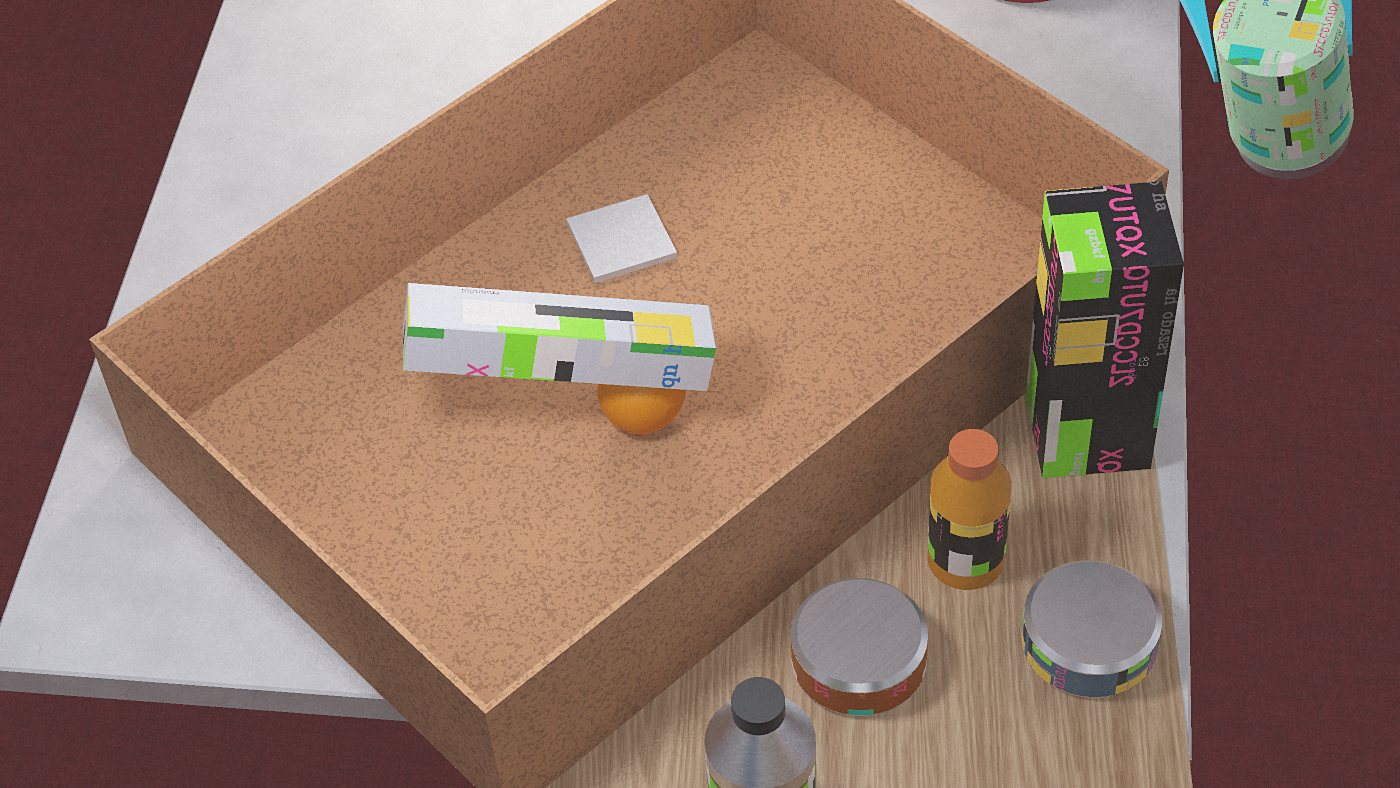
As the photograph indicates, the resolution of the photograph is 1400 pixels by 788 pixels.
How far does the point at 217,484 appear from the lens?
151.4 cm

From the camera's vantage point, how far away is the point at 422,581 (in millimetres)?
1558

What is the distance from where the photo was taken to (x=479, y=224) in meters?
1.76

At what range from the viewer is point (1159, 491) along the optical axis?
1.58m

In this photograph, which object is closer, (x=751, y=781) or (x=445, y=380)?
(x=751, y=781)

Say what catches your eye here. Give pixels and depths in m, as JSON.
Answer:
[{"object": "tile", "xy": [621, 238], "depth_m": 1.735}, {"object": "bottle", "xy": [969, 513], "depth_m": 1.475}]

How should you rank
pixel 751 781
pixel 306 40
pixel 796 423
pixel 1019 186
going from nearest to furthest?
pixel 751 781
pixel 796 423
pixel 1019 186
pixel 306 40

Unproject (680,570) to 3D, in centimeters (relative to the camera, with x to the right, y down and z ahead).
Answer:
(-1.2, 10.5, 142.5)

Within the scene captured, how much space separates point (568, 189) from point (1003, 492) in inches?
18.32

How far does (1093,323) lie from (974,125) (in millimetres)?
305

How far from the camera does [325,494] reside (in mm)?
1607

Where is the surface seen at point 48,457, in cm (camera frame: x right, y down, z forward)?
(-66.6, 6.5, 244.4)

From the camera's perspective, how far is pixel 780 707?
4.341ft

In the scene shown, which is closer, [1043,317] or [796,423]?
[1043,317]

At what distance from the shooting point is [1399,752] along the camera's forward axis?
2154mm

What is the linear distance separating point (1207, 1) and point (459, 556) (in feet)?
5.08

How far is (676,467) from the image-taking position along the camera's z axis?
5.274 feet

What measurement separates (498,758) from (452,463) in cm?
28.3
